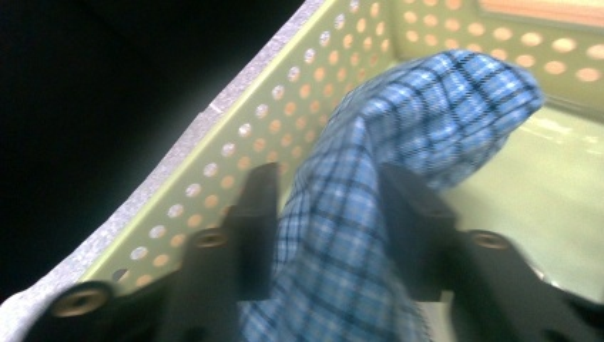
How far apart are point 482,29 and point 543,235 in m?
0.120

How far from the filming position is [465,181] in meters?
0.182

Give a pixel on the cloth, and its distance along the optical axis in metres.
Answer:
(428, 107), 0.112 metres

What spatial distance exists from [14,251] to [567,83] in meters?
1.194

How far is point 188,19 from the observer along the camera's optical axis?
84.4 centimetres

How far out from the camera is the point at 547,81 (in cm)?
17.6

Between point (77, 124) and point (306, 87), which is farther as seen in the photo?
point (77, 124)

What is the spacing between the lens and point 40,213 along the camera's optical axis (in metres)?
0.837

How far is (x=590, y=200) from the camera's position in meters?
0.153

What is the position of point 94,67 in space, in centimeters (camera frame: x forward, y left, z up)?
(74.9, 50.3, 25.4)

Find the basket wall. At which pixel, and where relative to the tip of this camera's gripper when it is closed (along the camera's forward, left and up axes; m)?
[285,107], offset (0.080, 0.018, 0.048)

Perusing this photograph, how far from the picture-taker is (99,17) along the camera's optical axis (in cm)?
71.3

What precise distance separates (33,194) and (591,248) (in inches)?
41.69

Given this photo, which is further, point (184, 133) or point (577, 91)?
point (184, 133)

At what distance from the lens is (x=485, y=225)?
0.547ft

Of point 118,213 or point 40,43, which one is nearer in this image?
point 40,43

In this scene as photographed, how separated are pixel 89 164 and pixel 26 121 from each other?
0.179 meters

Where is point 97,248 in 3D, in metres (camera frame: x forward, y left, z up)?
(1.015, 0.672, -0.255)

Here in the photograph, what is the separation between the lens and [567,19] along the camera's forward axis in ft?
0.490
